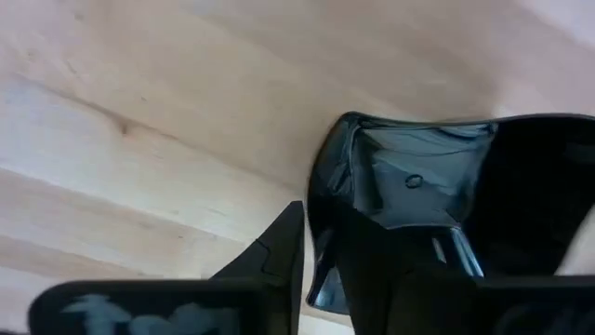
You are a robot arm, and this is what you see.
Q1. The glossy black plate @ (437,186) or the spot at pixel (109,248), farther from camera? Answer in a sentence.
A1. Between the glossy black plate @ (437,186) and the spot at pixel (109,248), the one lying at greater depth is the spot at pixel (109,248).

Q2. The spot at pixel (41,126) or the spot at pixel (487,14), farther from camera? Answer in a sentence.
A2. Between the spot at pixel (41,126) and the spot at pixel (487,14), the one lying at greater depth is the spot at pixel (41,126).

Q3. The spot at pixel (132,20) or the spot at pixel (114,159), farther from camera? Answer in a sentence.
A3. Between the spot at pixel (132,20) and the spot at pixel (114,159), the one lying at greater depth is the spot at pixel (114,159).

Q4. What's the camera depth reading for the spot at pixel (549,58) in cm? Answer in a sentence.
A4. Seen from the camera, the spot at pixel (549,58) lies at a depth of 9.9 centimeters.

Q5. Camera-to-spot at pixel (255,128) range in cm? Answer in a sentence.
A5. The depth of the spot at pixel (255,128) is 11.5 centimeters.

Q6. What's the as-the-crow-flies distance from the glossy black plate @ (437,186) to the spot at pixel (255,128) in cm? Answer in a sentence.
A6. The actual distance between the glossy black plate @ (437,186) and the spot at pixel (255,128) is close to 7.4 centimeters.

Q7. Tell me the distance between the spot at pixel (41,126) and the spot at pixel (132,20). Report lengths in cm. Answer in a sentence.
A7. The real-world distance between the spot at pixel (41,126) and the spot at pixel (132,20) is approximately 5.9 centimeters.

